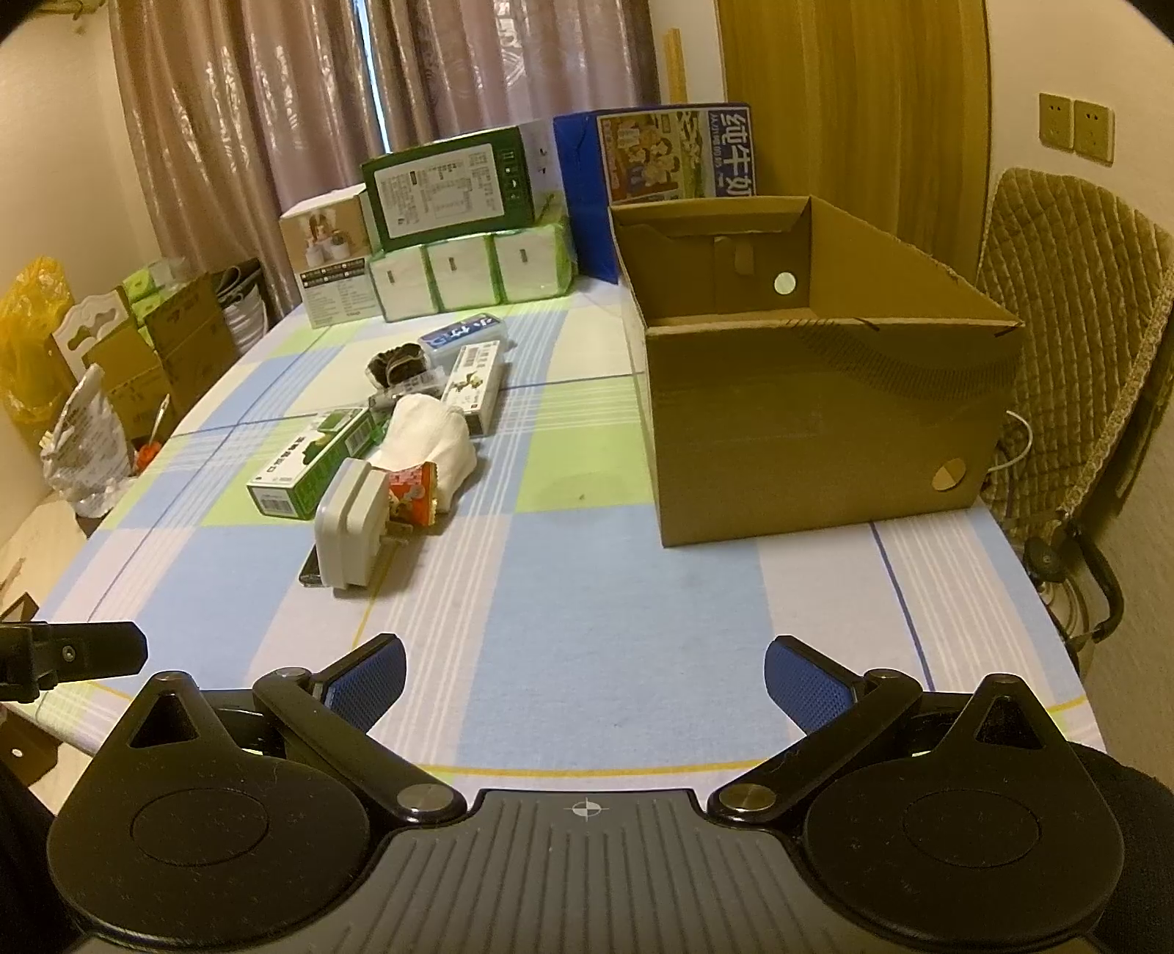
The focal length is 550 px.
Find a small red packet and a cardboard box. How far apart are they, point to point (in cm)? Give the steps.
Small red packet: at (413, 488), depth ≈ 34.0 cm
Cardboard box: at (821, 376), depth ≈ 24.1 cm
Difference across the image ≈ 22.8 cm
Depth difference = 34.0 - 24.1 = 9.9 cm
Straight-line distance = √(difference across the image² + depth difference²) = √(22.8² + 9.9²) = 24.9 cm
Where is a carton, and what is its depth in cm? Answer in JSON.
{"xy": [193, 349], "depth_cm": 116.5}
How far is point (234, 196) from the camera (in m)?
1.358
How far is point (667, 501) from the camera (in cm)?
29.4
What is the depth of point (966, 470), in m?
0.277
